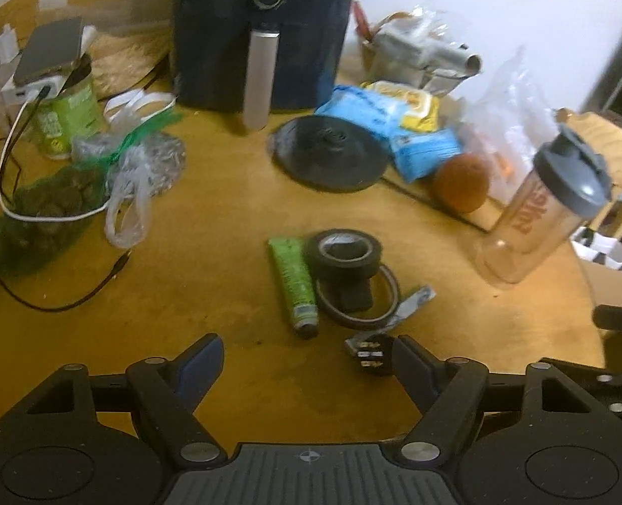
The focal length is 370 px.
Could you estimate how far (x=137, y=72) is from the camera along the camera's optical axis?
528mm

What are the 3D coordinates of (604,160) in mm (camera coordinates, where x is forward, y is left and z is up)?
(290, -305, 97)

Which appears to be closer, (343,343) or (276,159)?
(343,343)

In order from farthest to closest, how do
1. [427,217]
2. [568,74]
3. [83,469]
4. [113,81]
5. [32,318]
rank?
[568,74] → [113,81] → [427,217] → [32,318] → [83,469]

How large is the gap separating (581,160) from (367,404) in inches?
12.21

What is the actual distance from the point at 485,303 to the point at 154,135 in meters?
0.46

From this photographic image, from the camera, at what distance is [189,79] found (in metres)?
0.47

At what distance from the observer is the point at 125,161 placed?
0.38m

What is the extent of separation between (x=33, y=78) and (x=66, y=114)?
8.5cm

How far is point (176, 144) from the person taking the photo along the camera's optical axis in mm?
443

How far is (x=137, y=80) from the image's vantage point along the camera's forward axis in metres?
0.52

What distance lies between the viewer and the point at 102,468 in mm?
51

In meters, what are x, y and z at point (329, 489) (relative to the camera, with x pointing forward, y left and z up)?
(0.052, -0.003, -0.039)

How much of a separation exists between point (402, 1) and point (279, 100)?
49.6 centimetres

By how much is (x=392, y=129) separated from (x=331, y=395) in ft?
1.29

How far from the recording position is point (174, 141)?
442mm

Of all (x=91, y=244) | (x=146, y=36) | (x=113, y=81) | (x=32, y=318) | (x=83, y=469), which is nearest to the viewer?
(x=83, y=469)

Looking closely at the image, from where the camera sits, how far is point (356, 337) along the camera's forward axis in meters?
0.34

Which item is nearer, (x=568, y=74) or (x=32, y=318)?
(x=32, y=318)

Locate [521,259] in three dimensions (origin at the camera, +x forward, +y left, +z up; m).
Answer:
(0.377, -0.240, -0.007)

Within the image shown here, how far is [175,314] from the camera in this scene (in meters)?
0.33

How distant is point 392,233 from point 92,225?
34.6 centimetres

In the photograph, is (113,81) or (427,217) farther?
(113,81)
